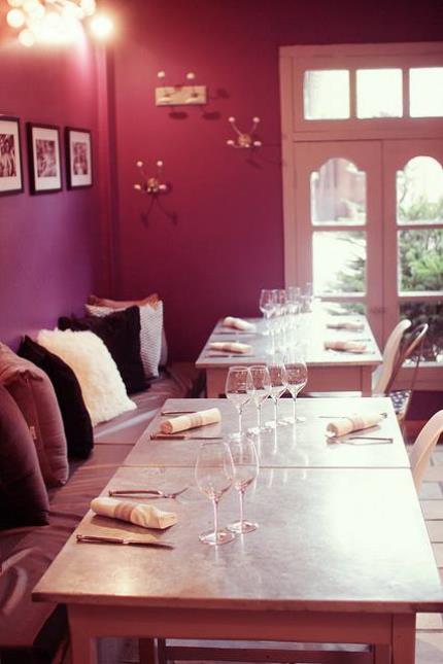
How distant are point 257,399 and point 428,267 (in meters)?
3.19

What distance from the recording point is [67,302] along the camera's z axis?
527cm

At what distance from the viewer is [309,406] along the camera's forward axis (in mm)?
3549

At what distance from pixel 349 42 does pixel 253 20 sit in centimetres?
58

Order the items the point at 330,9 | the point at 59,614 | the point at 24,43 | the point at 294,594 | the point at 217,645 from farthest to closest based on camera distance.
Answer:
the point at 330,9 > the point at 24,43 > the point at 217,645 > the point at 59,614 > the point at 294,594

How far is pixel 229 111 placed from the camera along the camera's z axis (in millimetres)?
5938

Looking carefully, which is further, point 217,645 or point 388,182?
point 388,182

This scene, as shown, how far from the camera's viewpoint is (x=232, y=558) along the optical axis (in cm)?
219

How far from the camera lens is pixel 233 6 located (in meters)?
5.82

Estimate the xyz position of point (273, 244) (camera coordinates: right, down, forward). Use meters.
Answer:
(0.32, -0.53, 6.05)

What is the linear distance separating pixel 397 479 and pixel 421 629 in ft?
3.62

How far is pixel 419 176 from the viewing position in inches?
235

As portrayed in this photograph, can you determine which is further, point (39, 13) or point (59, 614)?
point (39, 13)

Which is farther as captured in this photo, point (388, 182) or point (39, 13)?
point (388, 182)

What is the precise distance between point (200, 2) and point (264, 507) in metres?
4.08

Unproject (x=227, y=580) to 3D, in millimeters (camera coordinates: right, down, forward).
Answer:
(12, 520, 2076)

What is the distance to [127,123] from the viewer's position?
237 inches

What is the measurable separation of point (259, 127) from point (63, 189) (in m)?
1.37

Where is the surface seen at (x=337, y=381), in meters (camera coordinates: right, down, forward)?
(0.53, 0.22, 4.51)

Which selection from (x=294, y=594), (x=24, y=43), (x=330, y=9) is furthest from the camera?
(x=330, y=9)

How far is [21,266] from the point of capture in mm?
4480

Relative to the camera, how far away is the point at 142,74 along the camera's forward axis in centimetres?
596

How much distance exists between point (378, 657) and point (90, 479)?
5.16 feet
